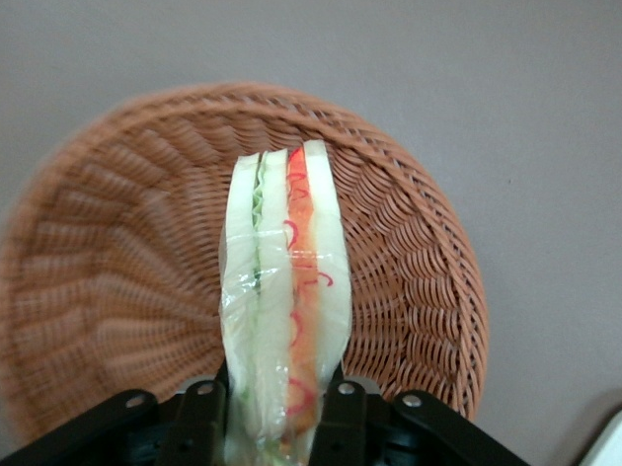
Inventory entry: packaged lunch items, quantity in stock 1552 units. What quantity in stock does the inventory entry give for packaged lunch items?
1552 units
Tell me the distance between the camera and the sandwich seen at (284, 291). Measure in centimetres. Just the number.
13.6
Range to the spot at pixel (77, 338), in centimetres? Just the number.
26.6
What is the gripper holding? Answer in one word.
Sandwich
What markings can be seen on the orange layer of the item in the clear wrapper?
It has red squiggly lines on it.
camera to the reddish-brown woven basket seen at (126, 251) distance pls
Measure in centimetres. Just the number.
26.5
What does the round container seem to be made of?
It seems to be made of woven wicker.
